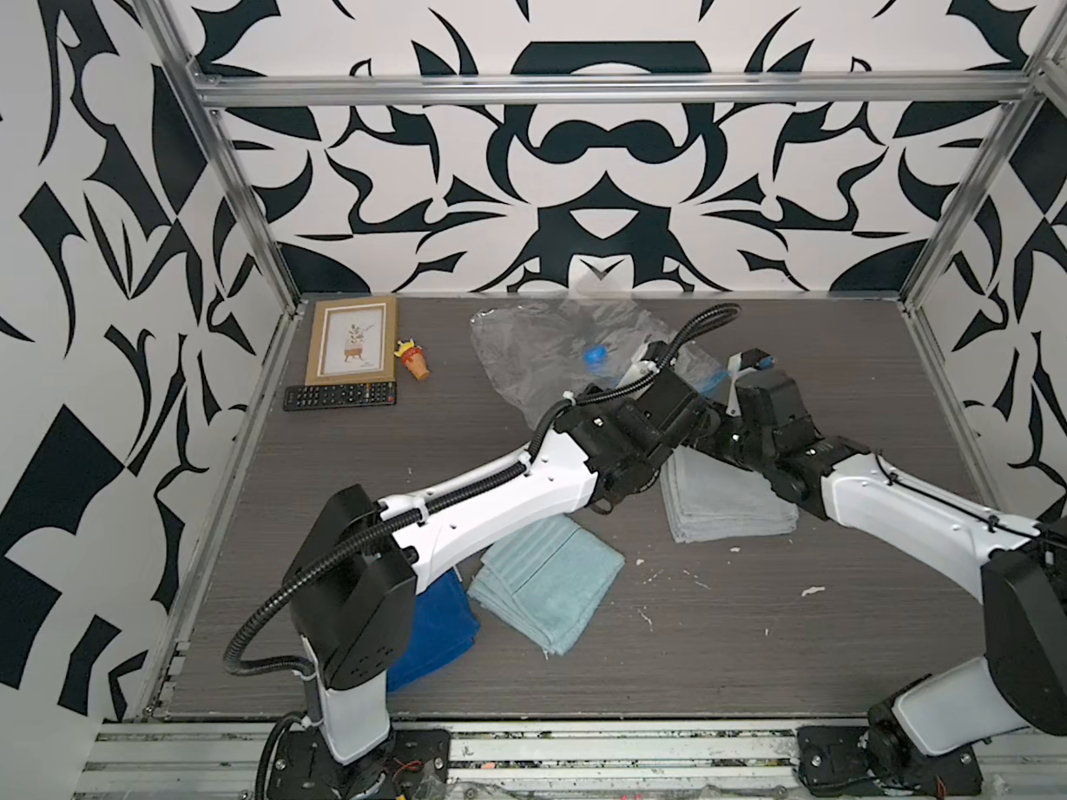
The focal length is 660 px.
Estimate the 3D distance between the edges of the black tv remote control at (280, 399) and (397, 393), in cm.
18.2
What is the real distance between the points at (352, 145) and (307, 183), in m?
0.11
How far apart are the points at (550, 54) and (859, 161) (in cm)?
52.3
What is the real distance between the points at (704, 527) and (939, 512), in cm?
41.6
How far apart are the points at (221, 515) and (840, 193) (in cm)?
112.1
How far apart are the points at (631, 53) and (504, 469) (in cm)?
67.2
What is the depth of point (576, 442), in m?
0.57
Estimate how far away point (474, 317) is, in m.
1.17
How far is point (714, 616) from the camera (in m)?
0.87
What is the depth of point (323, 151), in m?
1.03
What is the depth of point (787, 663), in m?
0.84
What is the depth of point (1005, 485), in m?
1.03
